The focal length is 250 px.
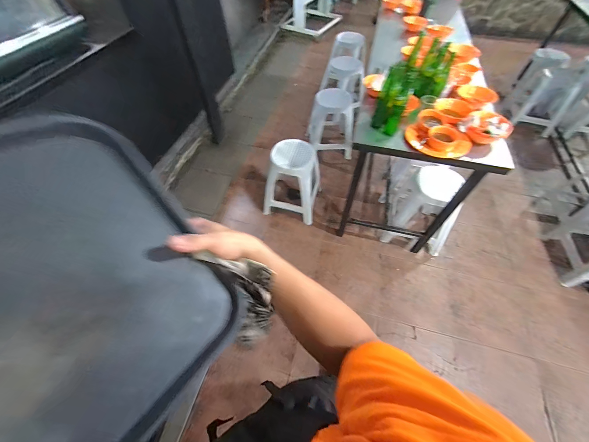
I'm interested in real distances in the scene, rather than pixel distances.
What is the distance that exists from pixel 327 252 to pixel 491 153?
0.987 metres

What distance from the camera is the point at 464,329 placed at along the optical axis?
1.334 meters

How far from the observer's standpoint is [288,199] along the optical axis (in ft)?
6.505

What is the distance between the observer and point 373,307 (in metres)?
1.458

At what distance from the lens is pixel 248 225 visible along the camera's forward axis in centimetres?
172.4

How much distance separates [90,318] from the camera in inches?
10.60

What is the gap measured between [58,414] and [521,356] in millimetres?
1777

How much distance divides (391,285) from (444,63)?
1.148 metres

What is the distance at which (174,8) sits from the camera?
4.990 feet

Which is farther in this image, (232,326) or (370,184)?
(370,184)

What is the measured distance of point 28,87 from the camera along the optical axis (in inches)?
48.47

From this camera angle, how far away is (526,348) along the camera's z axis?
129.8cm

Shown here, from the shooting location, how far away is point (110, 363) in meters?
0.274

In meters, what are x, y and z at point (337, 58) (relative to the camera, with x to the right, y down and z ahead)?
(0.433, -1.625, 2.484)

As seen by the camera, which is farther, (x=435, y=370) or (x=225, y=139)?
(x=225, y=139)

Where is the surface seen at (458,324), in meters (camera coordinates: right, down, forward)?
(0.900, 0.566, 1.357)

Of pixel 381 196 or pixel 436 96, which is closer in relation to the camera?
pixel 436 96

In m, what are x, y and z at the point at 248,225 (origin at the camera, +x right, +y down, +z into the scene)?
(-0.320, 0.029, 1.728)

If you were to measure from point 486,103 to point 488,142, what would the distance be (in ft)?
0.862

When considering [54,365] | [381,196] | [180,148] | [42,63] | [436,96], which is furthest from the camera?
[180,148]

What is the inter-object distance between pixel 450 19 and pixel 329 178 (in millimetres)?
1445

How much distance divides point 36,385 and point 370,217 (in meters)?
1.675

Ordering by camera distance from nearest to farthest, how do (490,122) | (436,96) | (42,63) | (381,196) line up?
(490,122), (436,96), (42,63), (381,196)
